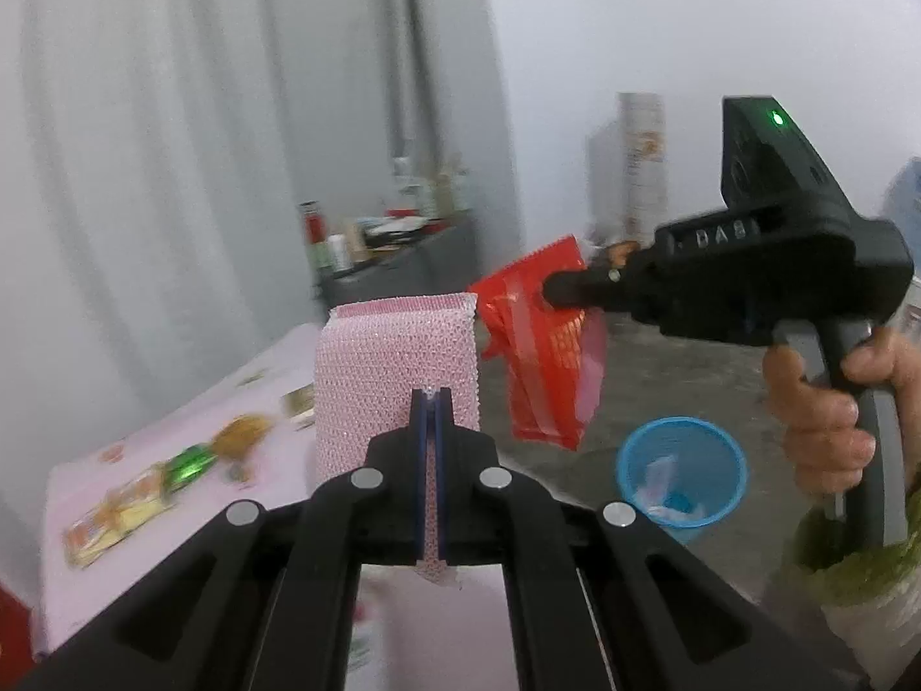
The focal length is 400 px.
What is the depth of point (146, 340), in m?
0.778
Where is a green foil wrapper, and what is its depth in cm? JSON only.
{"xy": [194, 459], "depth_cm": 39.8}
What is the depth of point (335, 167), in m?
1.196
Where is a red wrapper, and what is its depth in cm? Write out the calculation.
Position in the image: (553, 351)
Endpoints: (507, 366), (605, 331)
Size in the image = √((605 - 507)² + (366 - 331)²) = 104 px
Actual size ≈ 5.3 cm
Depth = focal length × actual size / size in the image = 400 × 5.3 / 104 = 20.4 cm
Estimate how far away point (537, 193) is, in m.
1.373
